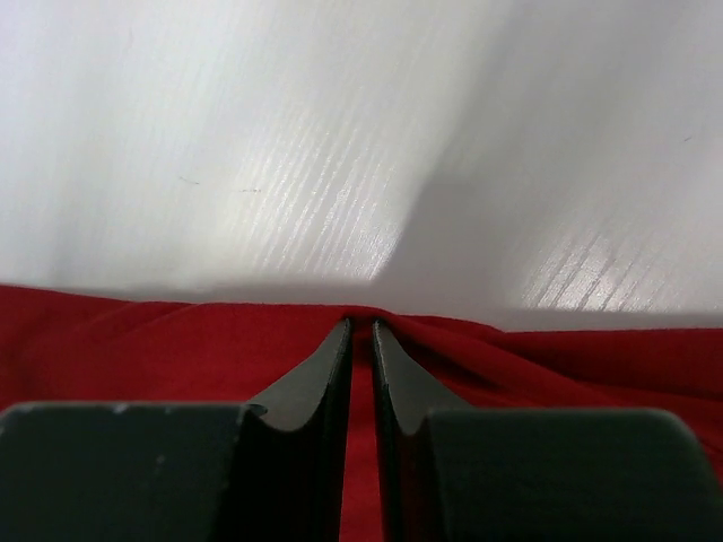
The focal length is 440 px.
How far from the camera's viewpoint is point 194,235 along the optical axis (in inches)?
7.11

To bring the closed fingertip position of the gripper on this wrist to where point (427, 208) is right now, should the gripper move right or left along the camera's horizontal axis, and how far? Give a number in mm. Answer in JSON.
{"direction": "right", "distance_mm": 23}

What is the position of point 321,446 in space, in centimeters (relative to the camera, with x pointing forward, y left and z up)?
(7.5, 0.7, -3.0)

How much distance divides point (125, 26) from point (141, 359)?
0.13m

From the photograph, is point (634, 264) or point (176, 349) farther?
point (176, 349)

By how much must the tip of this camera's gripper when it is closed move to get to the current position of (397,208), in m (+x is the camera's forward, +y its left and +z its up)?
(0.003, -0.013, 0.038)

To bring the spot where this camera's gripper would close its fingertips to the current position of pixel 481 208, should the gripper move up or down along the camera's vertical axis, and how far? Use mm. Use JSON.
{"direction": "up", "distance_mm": 37}

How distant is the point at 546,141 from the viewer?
133 millimetres

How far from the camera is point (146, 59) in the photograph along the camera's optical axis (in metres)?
0.17

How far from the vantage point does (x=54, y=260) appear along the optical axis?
20.6cm

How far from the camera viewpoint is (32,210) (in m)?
0.20

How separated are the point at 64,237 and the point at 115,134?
0.06 metres

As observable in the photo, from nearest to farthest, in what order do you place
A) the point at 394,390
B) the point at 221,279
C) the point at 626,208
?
the point at 394,390
the point at 626,208
the point at 221,279

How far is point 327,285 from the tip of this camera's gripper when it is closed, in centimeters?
2.4

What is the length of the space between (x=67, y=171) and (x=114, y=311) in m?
0.06

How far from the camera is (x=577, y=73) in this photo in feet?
0.41

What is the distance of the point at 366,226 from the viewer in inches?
6.19

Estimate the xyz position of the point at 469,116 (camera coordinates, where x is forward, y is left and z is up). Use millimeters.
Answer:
(138, -34, 48)

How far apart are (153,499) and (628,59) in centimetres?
14.8

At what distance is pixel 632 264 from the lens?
0.14m

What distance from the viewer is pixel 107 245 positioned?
7.68 inches

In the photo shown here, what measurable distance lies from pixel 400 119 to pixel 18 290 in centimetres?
19.5

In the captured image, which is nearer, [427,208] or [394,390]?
[394,390]

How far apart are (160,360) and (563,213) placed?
0.17 meters

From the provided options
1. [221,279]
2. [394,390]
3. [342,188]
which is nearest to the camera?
[394,390]

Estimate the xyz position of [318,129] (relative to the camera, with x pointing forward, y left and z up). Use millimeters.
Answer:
(154, 15, 49)

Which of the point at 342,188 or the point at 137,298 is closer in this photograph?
the point at 342,188
